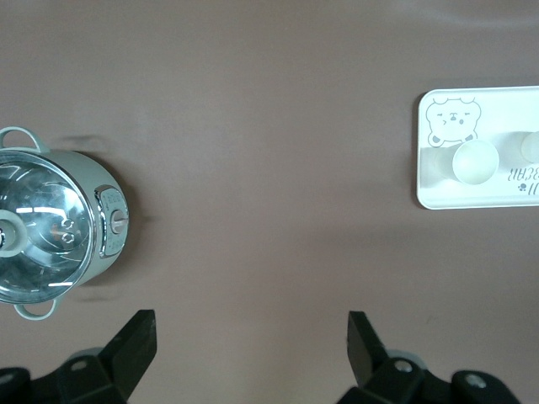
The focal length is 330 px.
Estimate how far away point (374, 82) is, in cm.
59.8
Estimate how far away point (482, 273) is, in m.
0.646
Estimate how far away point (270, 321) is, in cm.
65.7
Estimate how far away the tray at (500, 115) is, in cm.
61.6
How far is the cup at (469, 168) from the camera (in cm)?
55.8
